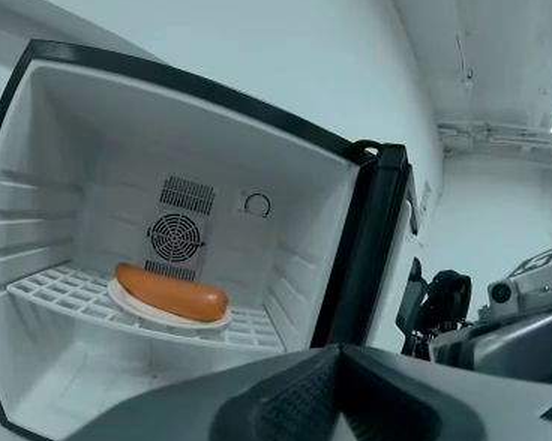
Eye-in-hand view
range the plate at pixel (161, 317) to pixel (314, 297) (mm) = 185
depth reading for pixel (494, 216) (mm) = 2006
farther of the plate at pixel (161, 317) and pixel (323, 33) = pixel (323, 33)
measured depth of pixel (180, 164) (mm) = 384
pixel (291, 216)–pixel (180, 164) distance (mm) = 208
